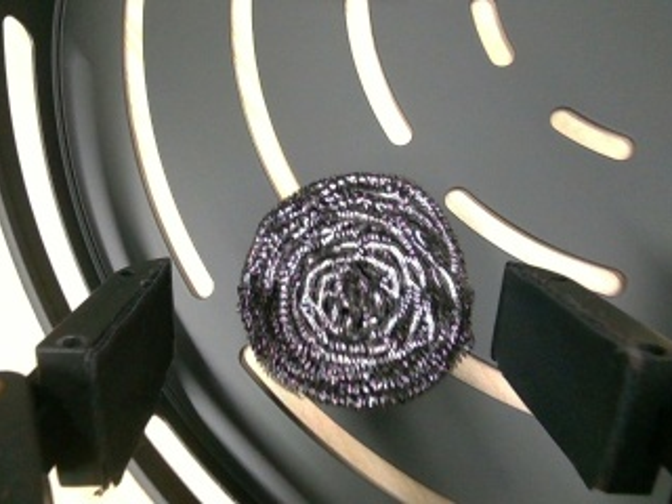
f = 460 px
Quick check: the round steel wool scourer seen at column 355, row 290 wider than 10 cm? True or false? false
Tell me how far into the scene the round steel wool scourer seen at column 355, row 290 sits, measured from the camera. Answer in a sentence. It's 10.4 cm away.
